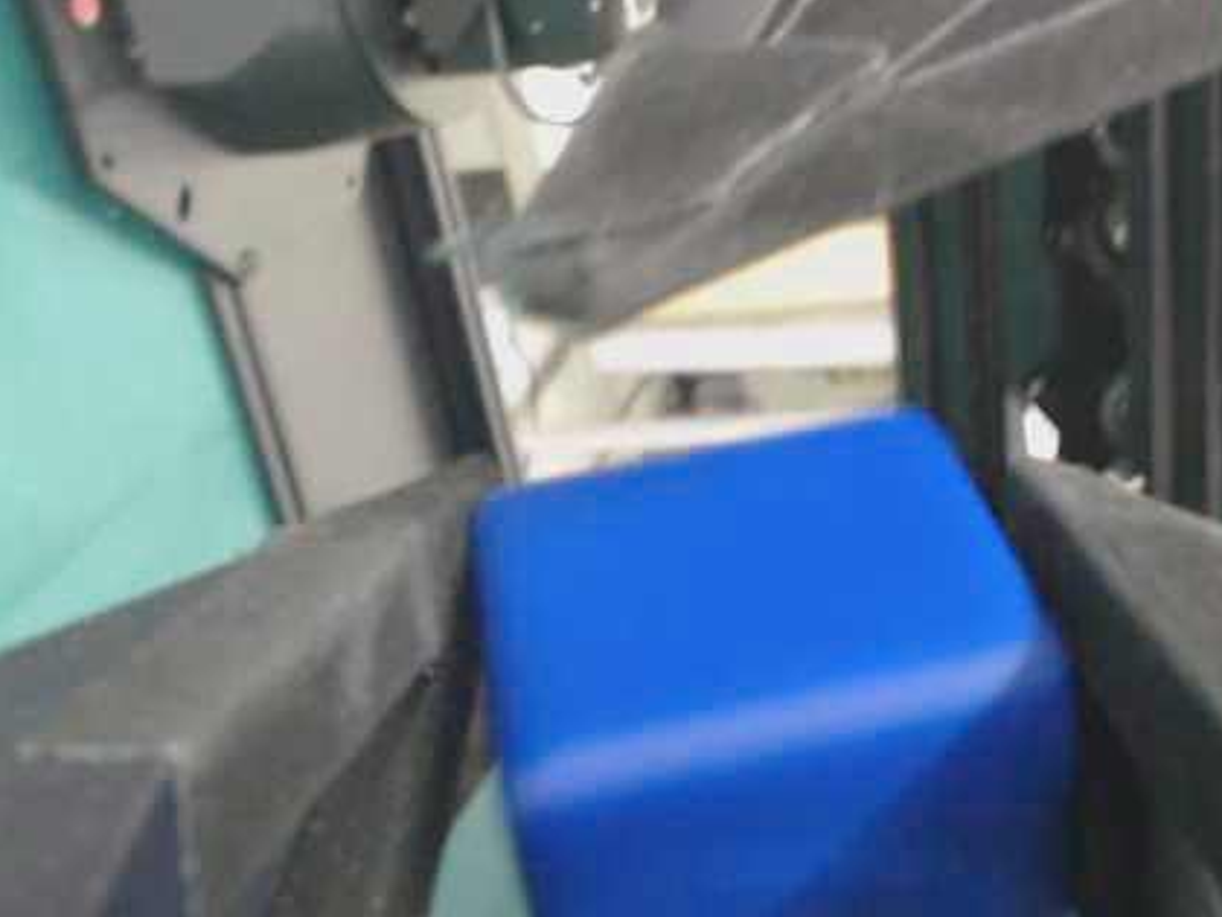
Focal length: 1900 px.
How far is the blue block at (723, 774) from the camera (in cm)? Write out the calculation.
Physical span ≈ 3.8 cm
Endpoints: (513, 816), (1070, 706)
Apparent span = √((1070 − 513)² + (816 − 706)²) = 568 px
Distance = focal length × physical span / apparent span = 1900 × 3.8 / 568 = 12.7 cm
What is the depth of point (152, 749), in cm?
9.1
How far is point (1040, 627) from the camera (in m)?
0.132
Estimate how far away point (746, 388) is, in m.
1.918
